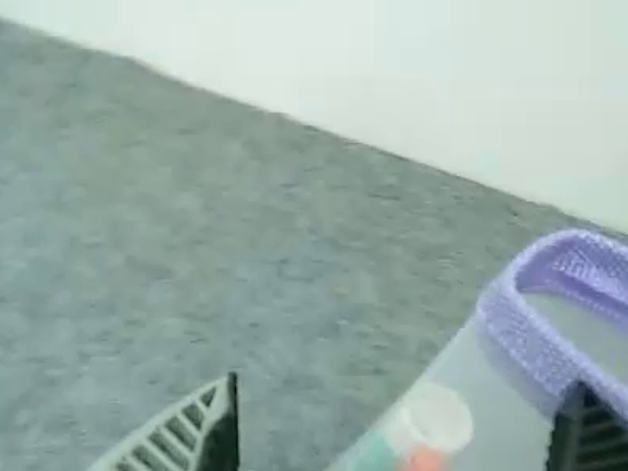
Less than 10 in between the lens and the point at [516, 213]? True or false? False
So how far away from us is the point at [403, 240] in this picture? Around 18.1 in
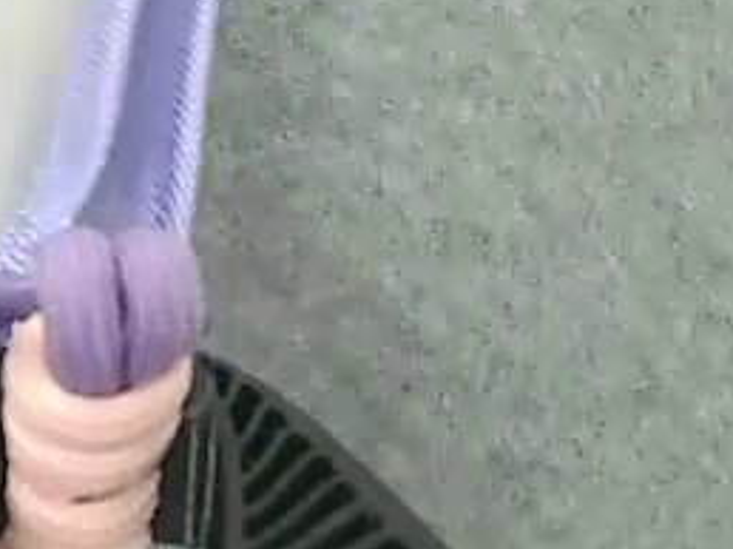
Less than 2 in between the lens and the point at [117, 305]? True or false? False
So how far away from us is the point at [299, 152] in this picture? Around 15.4 in
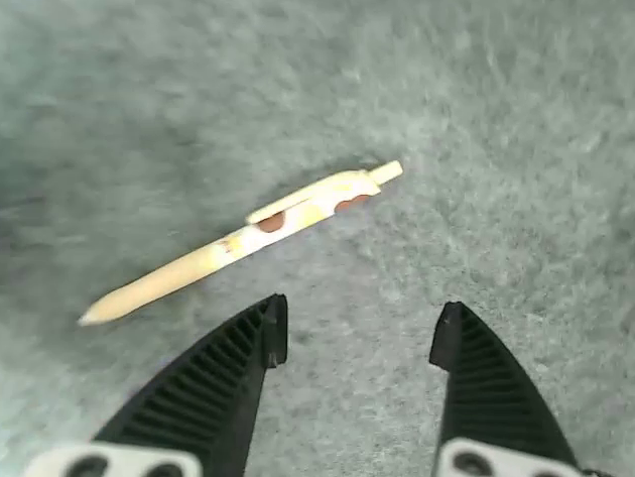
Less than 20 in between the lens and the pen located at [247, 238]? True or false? True
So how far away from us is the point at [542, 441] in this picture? Around 3.1 in
